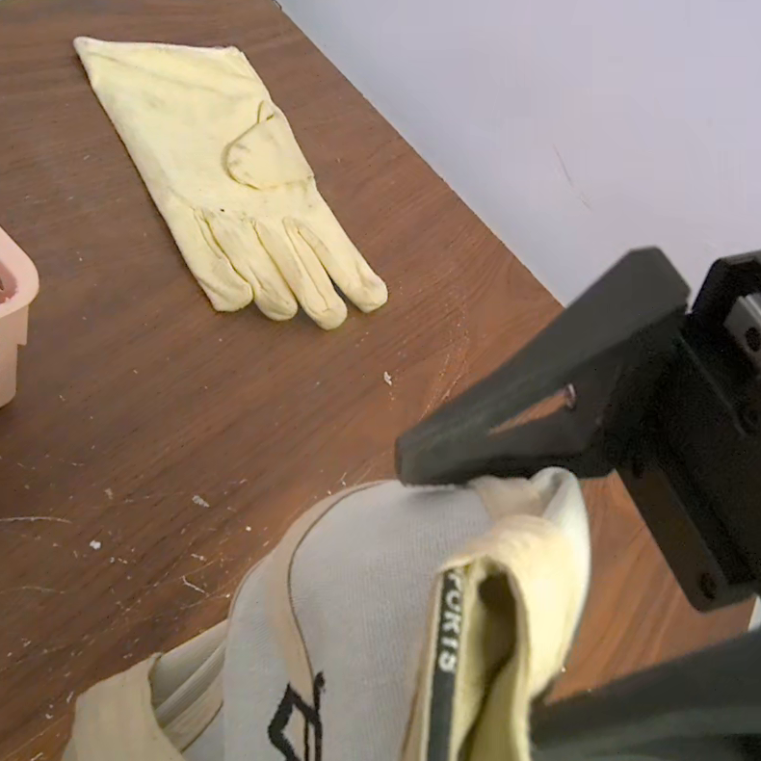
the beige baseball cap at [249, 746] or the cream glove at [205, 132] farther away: cream glove
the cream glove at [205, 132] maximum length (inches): 9.6
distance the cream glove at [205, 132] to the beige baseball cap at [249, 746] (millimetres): 453
